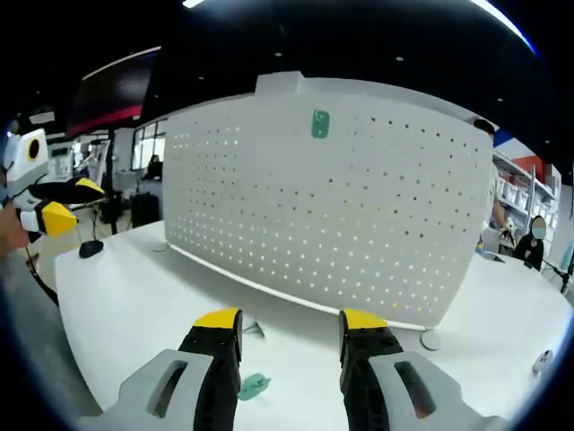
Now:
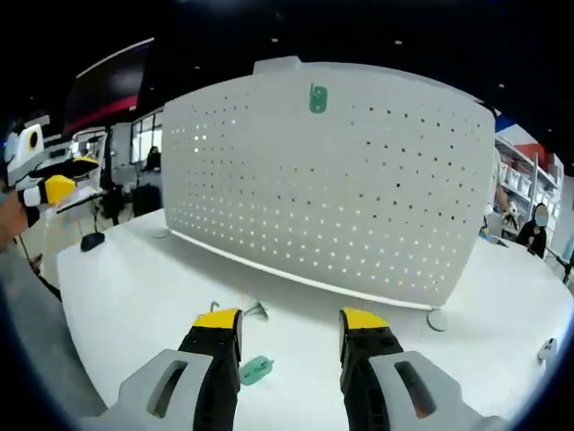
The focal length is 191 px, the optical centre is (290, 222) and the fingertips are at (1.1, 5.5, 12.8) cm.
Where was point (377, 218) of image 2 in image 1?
[373, 243]
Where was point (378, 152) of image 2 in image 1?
[377, 178]
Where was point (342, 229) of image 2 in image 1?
[339, 253]
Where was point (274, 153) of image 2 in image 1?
[275, 177]
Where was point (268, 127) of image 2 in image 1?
[270, 149]
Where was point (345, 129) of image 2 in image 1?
[346, 153]
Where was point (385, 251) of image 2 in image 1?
[380, 275]
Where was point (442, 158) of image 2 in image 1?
[439, 184]
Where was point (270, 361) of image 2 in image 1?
[267, 379]
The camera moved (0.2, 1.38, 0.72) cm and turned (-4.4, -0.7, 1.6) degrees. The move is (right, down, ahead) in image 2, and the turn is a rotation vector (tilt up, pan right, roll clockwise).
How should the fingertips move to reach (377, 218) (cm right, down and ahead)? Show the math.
Same point in image 1: (373, 243)
Lens distortion: small
Corrected for the turn = (373, 243) rotated by (4.4, 0.7, -1.6) degrees = (376, 226)
Parallax in y = 226 - 218 = 8 px, too small to triangulate
Depth by eye ≈ 26.2 cm
Right of the camera ≈ 12.9 cm
Down from the camera ≈ -0.6 cm
Offset = (right, down, depth) - fingertips = (12.9, -0.6, 26.2) - (1.1, 5.5, 12.8) = (11.8, -6.1, 13.4) cm
Between the fingers? no
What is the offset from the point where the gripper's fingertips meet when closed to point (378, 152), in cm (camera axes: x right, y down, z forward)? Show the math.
Same point in image 1: (377, 178)
Lens distortion: too large to triangulate
Depth by eye ≈ 23.2 cm
Right of the camera ≈ 12.4 cm
Down from the camera ≈ -9.8 cm
Offset = (right, down, depth) - fingertips = (12.4, -9.8, 23.2) - (1.1, 5.5, 12.8) = (11.3, -15.3, 10.4) cm
Between the fingers? no
